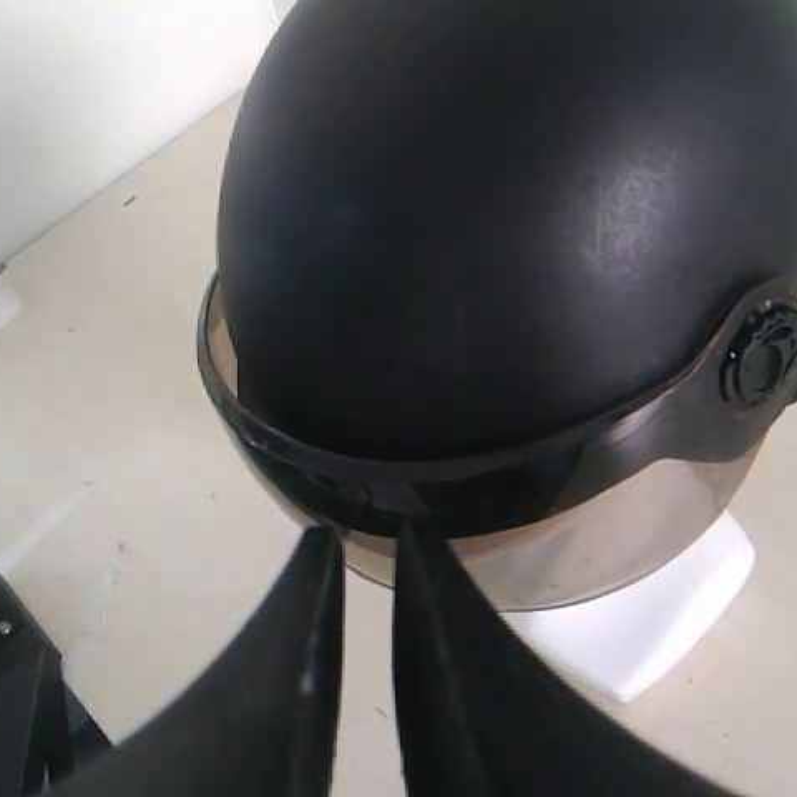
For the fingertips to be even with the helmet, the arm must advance twelve centimetres.
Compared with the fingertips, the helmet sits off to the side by four centimetres right.
